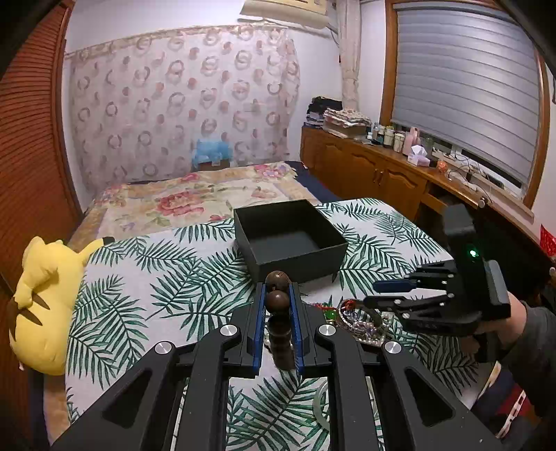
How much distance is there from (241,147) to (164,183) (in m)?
1.016

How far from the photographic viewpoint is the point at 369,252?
351mm

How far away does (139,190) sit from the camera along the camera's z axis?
1.125 metres

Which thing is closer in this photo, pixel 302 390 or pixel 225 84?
pixel 302 390

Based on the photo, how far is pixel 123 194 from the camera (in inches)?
41.59

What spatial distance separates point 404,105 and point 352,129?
0.589 m

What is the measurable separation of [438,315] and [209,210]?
3.259ft

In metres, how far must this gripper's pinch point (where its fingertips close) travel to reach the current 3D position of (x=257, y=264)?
0.107

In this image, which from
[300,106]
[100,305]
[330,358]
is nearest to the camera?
[330,358]

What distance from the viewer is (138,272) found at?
0.275 m

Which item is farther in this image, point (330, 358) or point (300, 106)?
point (300, 106)

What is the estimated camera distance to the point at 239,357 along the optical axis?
6.8 centimetres

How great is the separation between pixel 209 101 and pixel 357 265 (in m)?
2.004

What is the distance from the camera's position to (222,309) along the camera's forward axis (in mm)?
245

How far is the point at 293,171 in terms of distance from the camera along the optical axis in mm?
1448

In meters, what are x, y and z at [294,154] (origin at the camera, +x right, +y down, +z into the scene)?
(0.189, -0.919, 2.287)

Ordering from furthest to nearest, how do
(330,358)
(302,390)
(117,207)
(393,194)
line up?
(393,194) > (117,207) > (302,390) > (330,358)

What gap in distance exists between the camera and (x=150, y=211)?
96.4 cm

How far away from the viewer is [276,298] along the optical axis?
10.7 centimetres

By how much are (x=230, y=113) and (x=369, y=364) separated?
2.170 meters

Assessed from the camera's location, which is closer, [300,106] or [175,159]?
[175,159]

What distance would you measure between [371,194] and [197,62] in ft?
6.269

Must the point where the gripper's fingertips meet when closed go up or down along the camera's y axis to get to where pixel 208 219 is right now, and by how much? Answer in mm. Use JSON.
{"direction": "up", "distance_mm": 112}

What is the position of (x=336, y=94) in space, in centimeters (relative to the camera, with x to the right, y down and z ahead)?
(65.8, -158.1, 193.6)

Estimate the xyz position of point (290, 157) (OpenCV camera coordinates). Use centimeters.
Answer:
(14.6, -89.2, 229.9)

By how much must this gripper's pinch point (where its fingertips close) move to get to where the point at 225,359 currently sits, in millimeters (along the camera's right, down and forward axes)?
(-19, 11, -63)

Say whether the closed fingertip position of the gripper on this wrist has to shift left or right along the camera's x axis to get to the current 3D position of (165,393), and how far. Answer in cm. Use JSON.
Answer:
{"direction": "left", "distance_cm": 3.6}
